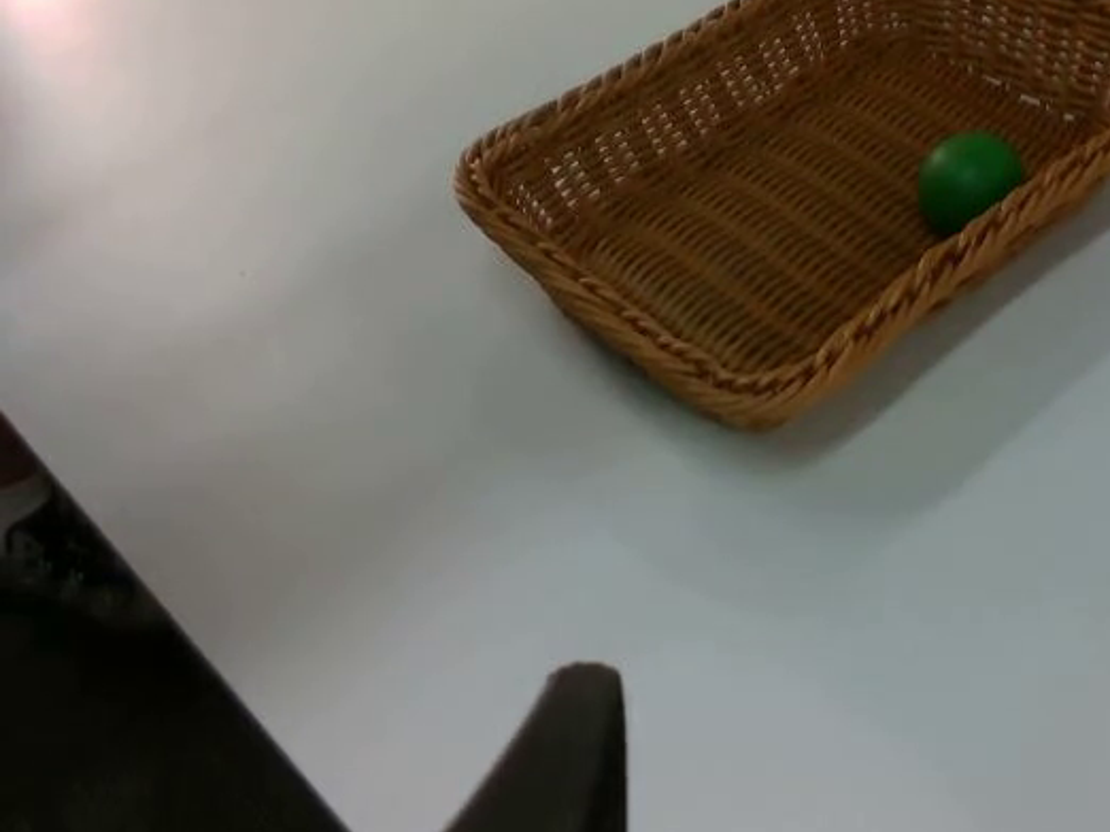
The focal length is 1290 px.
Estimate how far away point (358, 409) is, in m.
0.53
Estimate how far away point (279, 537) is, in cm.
48.9
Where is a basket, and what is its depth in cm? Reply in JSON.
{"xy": [638, 333], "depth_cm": 47.1}
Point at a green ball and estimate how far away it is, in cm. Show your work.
Pixel: (970, 177)
Endpoints: (919, 207), (1010, 144)
Size in the image = √((1010 - 919)² + (207 - 144)²) = 111 px
Actual size ≈ 4.4 cm
Depth = focal length × actual size / size in the image = 1290 × 4.4 / 111 = 51.1 cm
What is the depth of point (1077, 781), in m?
0.41
